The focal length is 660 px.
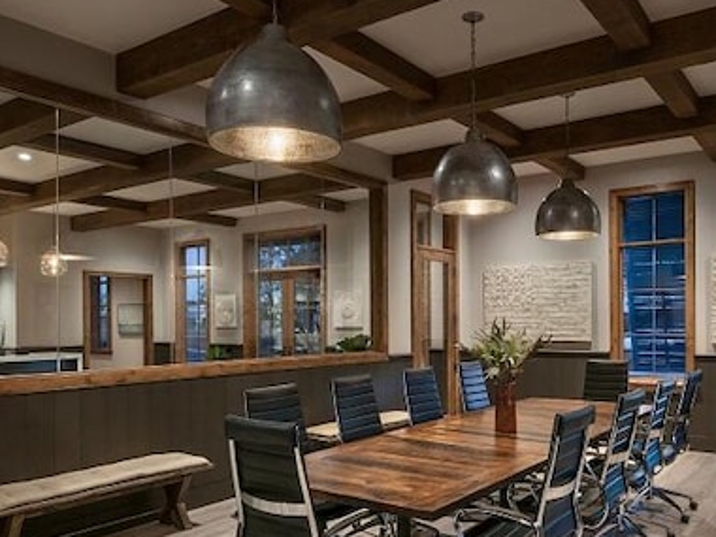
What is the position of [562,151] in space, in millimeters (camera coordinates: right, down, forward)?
(1893, -1074, 6029)

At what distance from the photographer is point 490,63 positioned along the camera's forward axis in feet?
15.4

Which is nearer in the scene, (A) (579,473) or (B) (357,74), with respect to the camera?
(A) (579,473)

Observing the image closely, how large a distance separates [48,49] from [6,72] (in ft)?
1.03

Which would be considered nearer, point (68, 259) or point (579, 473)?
point (579, 473)

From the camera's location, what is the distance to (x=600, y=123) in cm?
584

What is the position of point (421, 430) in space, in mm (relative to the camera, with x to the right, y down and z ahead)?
(375, 956, 3815)

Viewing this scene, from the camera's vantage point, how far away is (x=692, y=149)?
6721mm

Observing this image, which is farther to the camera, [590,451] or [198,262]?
[198,262]

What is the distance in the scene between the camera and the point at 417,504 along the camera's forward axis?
7.49 ft

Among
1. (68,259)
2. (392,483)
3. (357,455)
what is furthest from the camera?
(68,259)

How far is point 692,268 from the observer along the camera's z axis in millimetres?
6657

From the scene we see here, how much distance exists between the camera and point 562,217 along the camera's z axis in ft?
15.4

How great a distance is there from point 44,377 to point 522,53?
3.68 metres

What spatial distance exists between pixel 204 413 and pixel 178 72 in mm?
2436

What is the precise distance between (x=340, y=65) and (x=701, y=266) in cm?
438

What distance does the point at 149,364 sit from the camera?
481cm

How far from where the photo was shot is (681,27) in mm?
3896

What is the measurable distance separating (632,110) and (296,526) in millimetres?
4836

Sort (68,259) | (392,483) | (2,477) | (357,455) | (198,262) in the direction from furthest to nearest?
1. (198,262)
2. (68,259)
3. (2,477)
4. (357,455)
5. (392,483)

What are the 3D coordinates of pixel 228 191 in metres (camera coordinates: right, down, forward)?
(-1.06, -0.63, 5.69)

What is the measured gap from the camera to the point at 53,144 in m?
4.46

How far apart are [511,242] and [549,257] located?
1.74 feet
